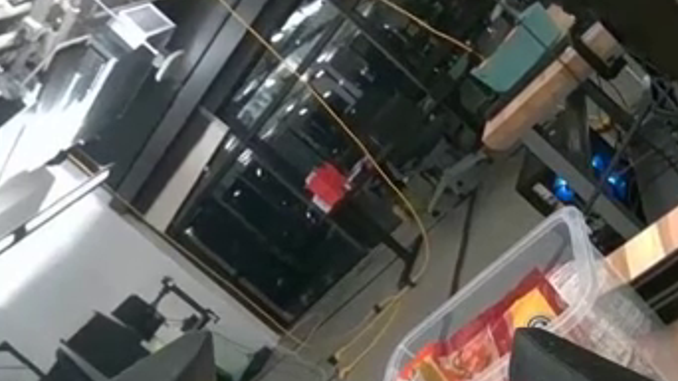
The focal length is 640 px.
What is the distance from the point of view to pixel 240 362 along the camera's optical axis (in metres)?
5.009

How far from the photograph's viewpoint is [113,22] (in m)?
4.452

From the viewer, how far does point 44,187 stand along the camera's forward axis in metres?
4.782

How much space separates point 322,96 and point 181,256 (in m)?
1.735

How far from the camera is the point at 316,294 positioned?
5.141 meters

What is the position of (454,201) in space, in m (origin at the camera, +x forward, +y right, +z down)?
(4.763, 0.845, 0.086)

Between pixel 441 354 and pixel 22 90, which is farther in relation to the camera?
pixel 22 90

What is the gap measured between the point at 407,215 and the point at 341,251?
23.34 inches

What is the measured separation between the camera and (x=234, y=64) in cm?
485.4

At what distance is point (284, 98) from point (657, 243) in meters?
4.223

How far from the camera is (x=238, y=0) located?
15.552 ft

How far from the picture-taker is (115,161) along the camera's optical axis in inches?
205.67

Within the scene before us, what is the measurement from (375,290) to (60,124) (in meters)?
2.628

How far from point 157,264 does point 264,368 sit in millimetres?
1195

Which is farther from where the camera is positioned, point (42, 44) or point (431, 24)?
point (431, 24)

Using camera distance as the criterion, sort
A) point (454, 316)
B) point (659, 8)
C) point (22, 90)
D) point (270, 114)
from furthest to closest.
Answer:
point (270, 114) > point (22, 90) > point (454, 316) > point (659, 8)

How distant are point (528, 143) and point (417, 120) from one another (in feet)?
9.063

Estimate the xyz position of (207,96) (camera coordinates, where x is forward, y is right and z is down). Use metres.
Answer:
(4.952, -1.011, -0.713)

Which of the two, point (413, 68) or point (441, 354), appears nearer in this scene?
point (441, 354)

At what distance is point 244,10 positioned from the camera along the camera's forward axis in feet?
15.567

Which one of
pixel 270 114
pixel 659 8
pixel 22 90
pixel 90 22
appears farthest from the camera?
pixel 270 114

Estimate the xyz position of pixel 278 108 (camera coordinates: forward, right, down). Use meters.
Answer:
(4.853, -0.456, -0.606)

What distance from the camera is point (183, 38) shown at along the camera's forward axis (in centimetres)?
488.6
